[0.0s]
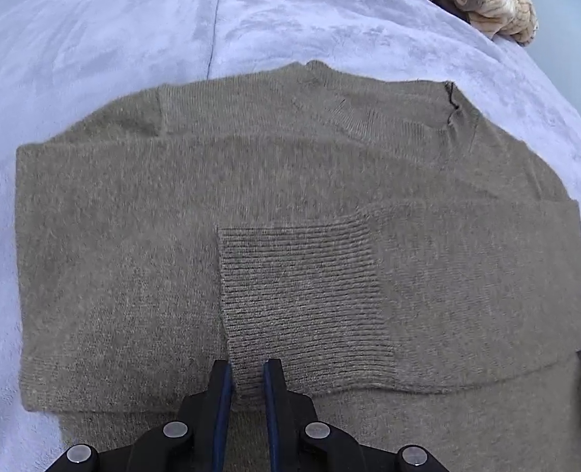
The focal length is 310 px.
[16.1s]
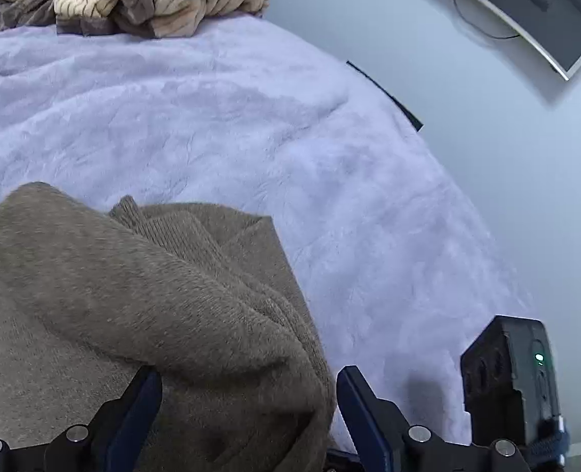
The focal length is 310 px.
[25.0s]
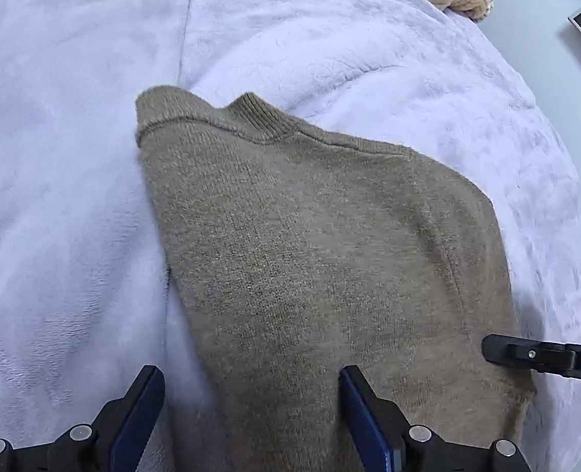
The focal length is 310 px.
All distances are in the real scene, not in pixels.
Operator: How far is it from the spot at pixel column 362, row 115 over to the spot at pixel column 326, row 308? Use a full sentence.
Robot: The estimated distance from the spot at pixel column 326, row 308 to the spot at pixel column 362, row 115 is 0.180m.
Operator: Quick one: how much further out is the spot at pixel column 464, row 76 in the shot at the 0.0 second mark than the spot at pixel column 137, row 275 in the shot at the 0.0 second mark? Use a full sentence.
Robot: From the viewpoint, the spot at pixel column 464, row 76 in the shot at the 0.0 second mark is farther than the spot at pixel column 137, row 275 in the shot at the 0.0 second mark by approximately 0.140m.
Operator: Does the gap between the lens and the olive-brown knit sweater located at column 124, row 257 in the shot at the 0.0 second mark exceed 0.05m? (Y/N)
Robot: Y
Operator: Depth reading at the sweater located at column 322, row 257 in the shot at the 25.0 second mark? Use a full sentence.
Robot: Looking through the camera, the sweater located at column 322, row 257 in the shot at the 25.0 second mark is about 0.133m away.
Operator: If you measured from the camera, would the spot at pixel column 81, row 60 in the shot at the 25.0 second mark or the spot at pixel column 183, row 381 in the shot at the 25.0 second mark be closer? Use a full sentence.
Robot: Of the spot at pixel column 81, row 60 in the shot at the 25.0 second mark and the spot at pixel column 183, row 381 in the shot at the 25.0 second mark, the camera is closer to the spot at pixel column 183, row 381 in the shot at the 25.0 second mark.
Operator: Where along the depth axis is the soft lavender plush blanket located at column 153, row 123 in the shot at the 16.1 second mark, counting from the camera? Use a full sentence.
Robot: The camera is separated from the soft lavender plush blanket located at column 153, row 123 in the shot at the 16.1 second mark by 0.269m.
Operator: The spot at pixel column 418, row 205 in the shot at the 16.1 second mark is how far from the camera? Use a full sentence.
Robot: The spot at pixel column 418, row 205 in the shot at the 16.1 second mark lies at roughly 0.333m from the camera.
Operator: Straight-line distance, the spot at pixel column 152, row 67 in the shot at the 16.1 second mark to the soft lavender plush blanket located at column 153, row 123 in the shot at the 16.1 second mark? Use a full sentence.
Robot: The distance from the spot at pixel column 152, row 67 in the shot at the 16.1 second mark to the soft lavender plush blanket located at column 153, row 123 in the shot at the 16.1 second mark is 0.114m.
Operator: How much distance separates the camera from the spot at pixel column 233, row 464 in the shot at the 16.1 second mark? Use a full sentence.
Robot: The spot at pixel column 233, row 464 in the shot at the 16.1 second mark has a depth from the camera of 0.135m.
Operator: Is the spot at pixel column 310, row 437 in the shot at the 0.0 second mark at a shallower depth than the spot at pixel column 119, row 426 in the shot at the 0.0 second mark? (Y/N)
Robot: Y
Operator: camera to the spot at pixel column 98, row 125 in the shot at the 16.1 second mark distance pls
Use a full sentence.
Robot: The distance from the camera to the spot at pixel column 98, row 125 in the shot at the 16.1 second mark comes out to 0.244m.
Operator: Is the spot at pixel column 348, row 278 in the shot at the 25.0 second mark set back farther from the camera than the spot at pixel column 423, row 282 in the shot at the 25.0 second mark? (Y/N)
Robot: N
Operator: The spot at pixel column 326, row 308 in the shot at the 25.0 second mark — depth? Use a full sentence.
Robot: The depth of the spot at pixel column 326, row 308 in the shot at the 25.0 second mark is 0.123m.
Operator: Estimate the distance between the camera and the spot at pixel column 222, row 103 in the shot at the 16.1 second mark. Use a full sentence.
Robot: Measured from the camera, the spot at pixel column 222, row 103 in the shot at the 16.1 second mark is 0.309m away.
